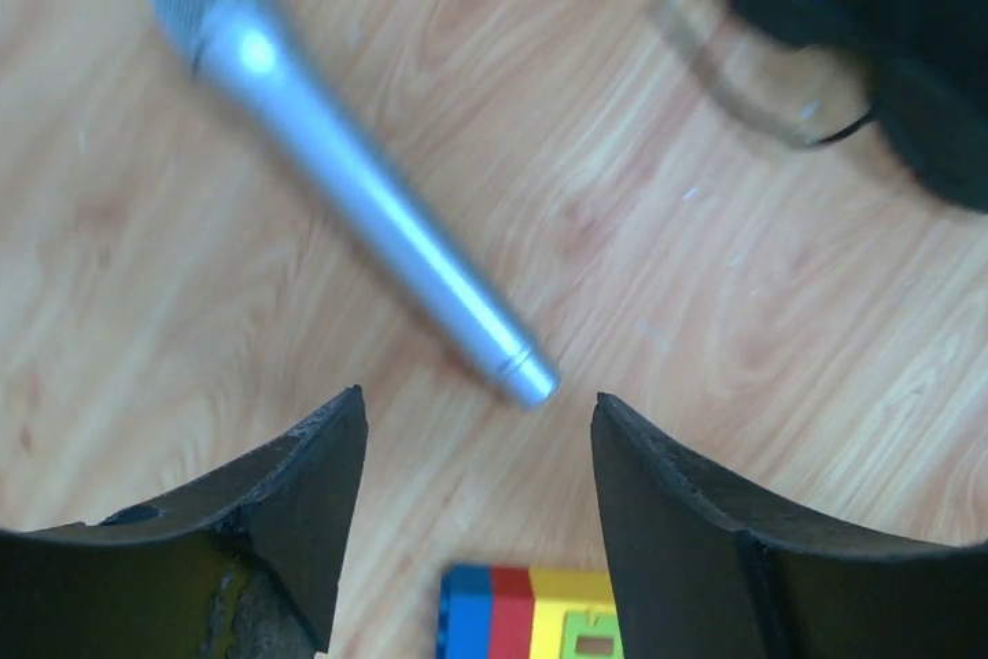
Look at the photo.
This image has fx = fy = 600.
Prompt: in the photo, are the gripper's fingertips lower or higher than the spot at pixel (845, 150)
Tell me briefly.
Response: In the photo, the gripper's fingertips appear lower than the spot at pixel (845, 150).

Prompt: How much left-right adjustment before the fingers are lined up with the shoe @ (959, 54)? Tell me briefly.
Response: Around 18.2 cm right.

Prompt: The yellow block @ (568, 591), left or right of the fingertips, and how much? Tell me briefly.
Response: Probably 4.1 cm right.

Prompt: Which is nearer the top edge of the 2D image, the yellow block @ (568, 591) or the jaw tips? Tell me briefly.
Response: The jaw tips are closer to the top edge than the yellow block @ (568, 591).

